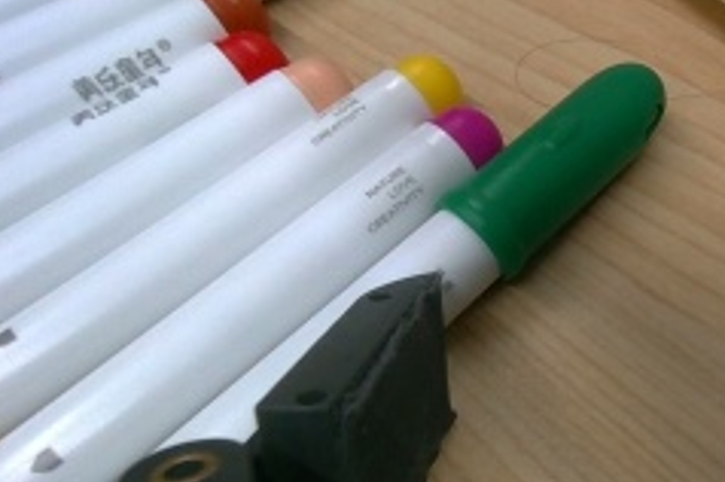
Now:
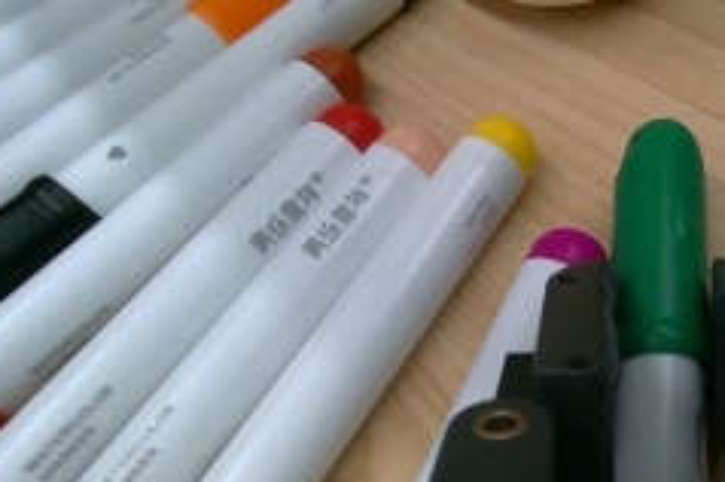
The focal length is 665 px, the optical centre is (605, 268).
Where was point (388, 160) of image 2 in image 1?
[283, 91]
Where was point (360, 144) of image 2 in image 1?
[256, 79]
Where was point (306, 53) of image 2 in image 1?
out of view
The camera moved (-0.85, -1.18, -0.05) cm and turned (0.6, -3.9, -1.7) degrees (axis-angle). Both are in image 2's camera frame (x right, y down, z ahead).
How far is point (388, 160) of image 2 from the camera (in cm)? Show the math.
Same point in image 1: (283, 91)
Lens distortion: small
With the camera's turn undone = (283, 91) rotated by (-0.6, 3.9, 1.7) degrees = (343, 95)
Parallax in y = 95 − 160 = -65 px
Pixels from centre = 95 − 268 = -173 px
Depth = (focal length × move down − pixels from centre × move ahead) / parallax = (665 × (-1.18) − (-173) × (-0.05)) / (-65) = (-784.7 − 8.65) / (-65) = -793.35 / (-65) = 12.2 cm
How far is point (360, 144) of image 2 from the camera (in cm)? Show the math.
Same point in image 1: (256, 79)
Lens distortion: small
With the camera's turn undone = (256, 79) rotated by (-0.6, 3.9, 1.7) degrees = (318, 83)
Parallax in y = 83 − 144 = -61 px
Pixels from centre = 83 − 268 = -185 px
Depth = (focal length × move down − pixels from centre × move ahead) / parallax = (665 × (-1.18) − (-185) × (-0.05)) / (-61) = (-784.7 − 9.25) / (-61) = -793.95 / (-61) = 13.0 cm
